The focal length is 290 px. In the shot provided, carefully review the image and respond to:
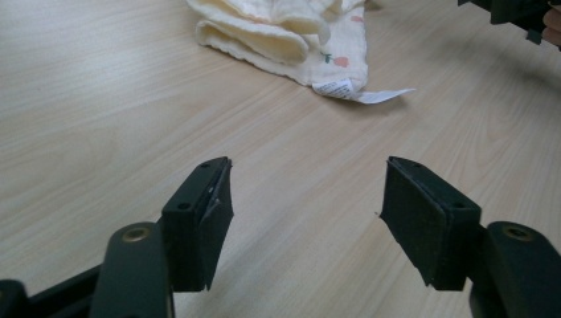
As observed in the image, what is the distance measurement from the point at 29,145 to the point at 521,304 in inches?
8.29

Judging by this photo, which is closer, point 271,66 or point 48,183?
point 48,183

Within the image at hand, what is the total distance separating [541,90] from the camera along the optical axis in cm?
33.1

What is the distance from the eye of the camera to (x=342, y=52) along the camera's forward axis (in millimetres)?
281

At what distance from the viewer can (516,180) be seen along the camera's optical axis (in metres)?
0.227

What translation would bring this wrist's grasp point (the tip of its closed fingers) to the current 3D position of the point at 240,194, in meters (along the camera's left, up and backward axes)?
(0.033, -0.013, -0.053)

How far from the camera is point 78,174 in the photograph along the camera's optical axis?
6.00 inches

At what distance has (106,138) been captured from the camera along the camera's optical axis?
16.8 centimetres

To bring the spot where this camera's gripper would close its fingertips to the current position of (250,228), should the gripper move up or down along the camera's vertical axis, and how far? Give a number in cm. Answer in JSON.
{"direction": "down", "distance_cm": 3.0}

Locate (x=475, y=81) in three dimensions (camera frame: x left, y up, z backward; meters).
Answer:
(-0.212, 0.084, -0.309)

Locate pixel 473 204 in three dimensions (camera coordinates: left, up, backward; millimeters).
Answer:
(-47, -11, -70)

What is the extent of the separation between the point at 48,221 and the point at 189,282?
0.110 meters

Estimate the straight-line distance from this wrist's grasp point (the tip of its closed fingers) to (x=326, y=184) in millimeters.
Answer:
73

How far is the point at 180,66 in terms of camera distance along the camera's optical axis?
0.720 ft

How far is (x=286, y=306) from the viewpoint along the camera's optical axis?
137mm

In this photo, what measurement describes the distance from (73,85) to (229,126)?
0.105m

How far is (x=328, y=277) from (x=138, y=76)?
0.602ft

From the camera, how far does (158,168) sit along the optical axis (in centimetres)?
16.4

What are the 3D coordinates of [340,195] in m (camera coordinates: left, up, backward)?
(-0.038, -0.023, -0.182)

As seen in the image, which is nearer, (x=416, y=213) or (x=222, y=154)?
(x=416, y=213)

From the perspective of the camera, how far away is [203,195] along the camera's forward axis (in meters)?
0.075

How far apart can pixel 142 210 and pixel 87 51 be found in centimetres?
14.0

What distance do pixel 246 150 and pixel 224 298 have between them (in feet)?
0.290

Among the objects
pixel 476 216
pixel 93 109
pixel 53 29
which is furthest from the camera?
pixel 53 29

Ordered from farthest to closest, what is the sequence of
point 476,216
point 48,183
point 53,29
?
point 53,29 > point 48,183 > point 476,216

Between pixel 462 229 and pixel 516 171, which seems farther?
pixel 516 171

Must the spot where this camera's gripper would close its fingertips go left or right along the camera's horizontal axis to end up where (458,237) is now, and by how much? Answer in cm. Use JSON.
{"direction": "right", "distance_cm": 3.4}
